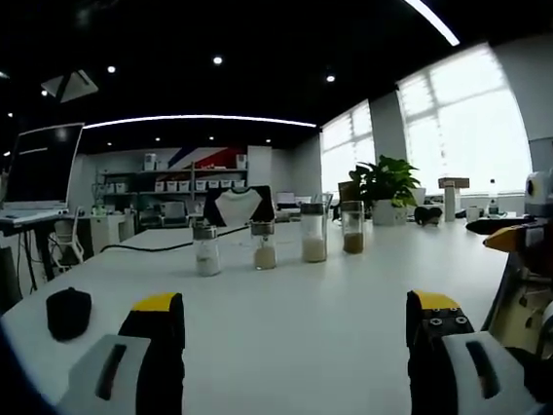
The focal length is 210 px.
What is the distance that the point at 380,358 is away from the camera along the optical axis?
111 millimetres

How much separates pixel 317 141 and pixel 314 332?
189.40 inches

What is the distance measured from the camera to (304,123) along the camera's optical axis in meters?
4.01

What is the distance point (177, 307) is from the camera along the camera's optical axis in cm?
9.1

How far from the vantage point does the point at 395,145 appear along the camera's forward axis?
2475 mm

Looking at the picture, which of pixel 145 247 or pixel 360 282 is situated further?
pixel 145 247

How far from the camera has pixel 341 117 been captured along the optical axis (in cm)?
374.7

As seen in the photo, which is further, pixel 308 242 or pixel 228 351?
pixel 308 242

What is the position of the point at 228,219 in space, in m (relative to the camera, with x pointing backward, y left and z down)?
(-1.290, 0.310, 0.078)

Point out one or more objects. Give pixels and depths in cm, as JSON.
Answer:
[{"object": "white desk", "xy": [300, 333], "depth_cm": 16.6}]

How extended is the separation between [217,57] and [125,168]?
4.13 m

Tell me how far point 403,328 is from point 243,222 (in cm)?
118.7

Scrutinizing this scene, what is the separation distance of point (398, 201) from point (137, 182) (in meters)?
5.28

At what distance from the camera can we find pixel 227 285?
0.29 m

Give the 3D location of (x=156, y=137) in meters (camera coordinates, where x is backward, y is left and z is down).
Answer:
(-4.485, 3.201, -1.786)

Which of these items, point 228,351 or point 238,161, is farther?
point 238,161

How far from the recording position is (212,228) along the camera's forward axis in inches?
13.38

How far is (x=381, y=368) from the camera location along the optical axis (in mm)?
99
